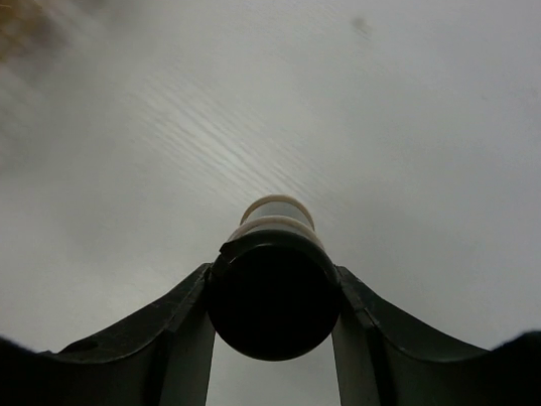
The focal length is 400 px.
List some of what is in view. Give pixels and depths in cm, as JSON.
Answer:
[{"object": "small black-capped bottle", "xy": [272, 297], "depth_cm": 12.0}]

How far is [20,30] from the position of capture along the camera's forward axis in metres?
0.29

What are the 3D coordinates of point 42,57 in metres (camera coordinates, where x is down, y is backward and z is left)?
(-0.107, -0.295, 0.168)

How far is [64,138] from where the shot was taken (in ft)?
0.96

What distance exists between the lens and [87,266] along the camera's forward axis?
0.938ft

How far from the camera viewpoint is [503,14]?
1.016ft

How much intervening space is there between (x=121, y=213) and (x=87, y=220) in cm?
2.5

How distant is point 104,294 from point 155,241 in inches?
2.11

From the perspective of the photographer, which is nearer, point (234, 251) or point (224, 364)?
point (234, 251)

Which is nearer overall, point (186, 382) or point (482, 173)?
point (186, 382)

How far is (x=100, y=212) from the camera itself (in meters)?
0.29

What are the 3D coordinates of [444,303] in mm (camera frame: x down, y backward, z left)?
(75, -293, -131)

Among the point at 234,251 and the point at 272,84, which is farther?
the point at 272,84

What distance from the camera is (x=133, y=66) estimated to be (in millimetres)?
297

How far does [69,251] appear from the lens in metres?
0.29

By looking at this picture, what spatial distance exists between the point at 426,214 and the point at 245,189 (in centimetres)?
13.7

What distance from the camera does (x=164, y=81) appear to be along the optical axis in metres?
0.30

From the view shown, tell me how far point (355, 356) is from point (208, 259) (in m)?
0.21
